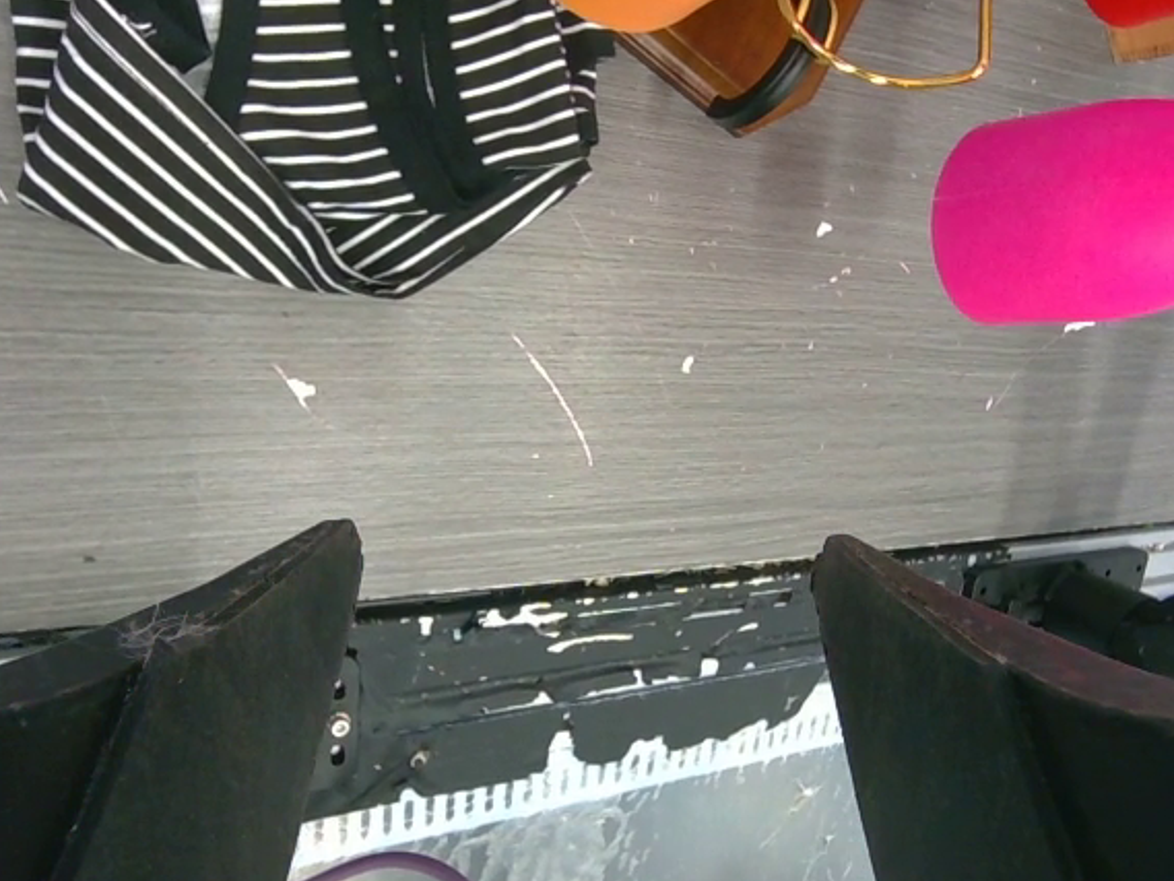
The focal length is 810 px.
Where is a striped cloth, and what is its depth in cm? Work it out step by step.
Position in the image: (310, 120)
Edges: (21, 123), (595, 123)
Apparent span = 595 - 21 = 574 px
Physical span ≈ 20.7 cm
Distance = focal length · physical span / apparent span = 810 · 20.7 / 574 = 29.2 cm
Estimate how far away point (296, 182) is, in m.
0.300
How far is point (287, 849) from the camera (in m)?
0.119
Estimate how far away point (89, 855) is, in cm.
7.2
